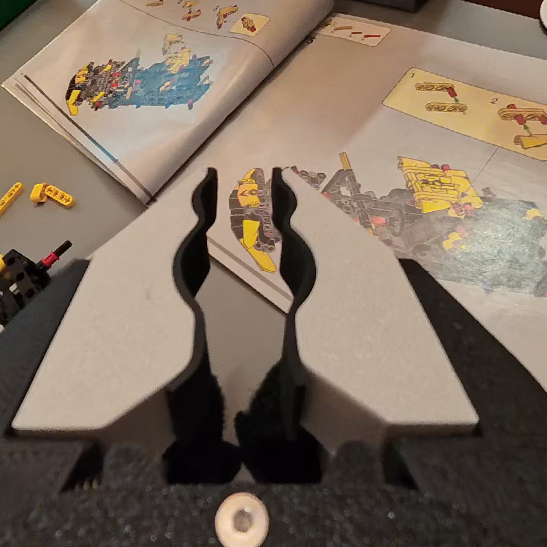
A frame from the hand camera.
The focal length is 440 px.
**Question:** How far are the spot at (123, 386) and the spot at (283, 136) from each other? [metres]
**Answer:** 0.218 m

**Question:** For the spot at (283, 136) and the spot at (123, 386), which is farther from the camera?
**Answer:** the spot at (283, 136)

**Question:** Camera distance of the spot at (72, 202)? [metres]
**Answer:** 0.294 m

**Question:** Seen from the camera, which is farther off, the spot at (137, 533) or the spot at (476, 219)?
**Answer:** the spot at (476, 219)

